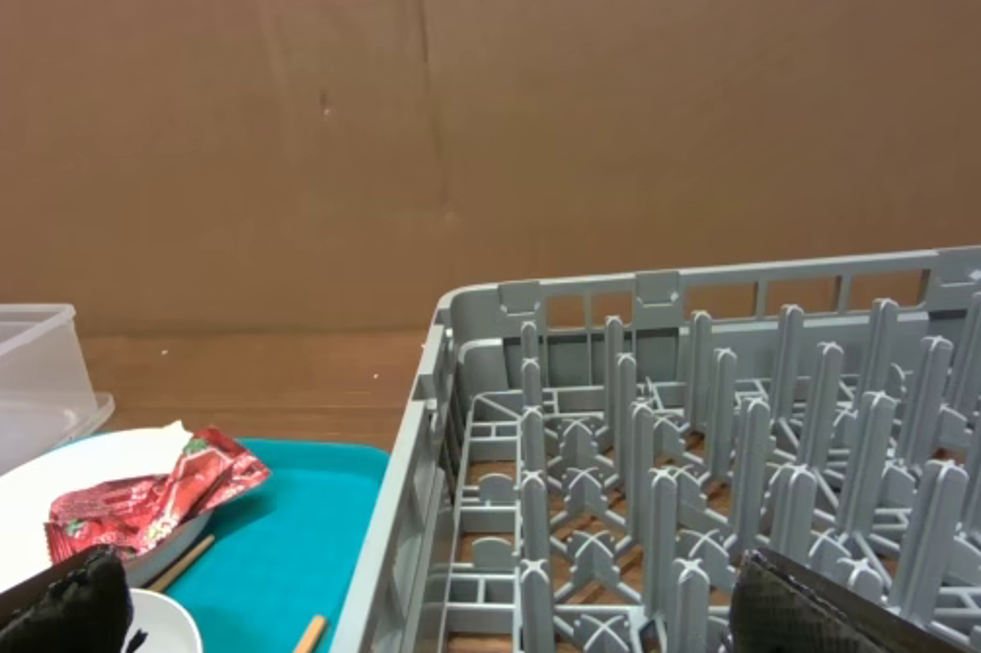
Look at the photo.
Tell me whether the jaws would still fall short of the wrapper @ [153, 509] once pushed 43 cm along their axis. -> No.
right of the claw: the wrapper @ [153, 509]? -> No.
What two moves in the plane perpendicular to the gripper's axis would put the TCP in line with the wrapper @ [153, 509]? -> Left by 15.9 cm; down by 16.4 cm.
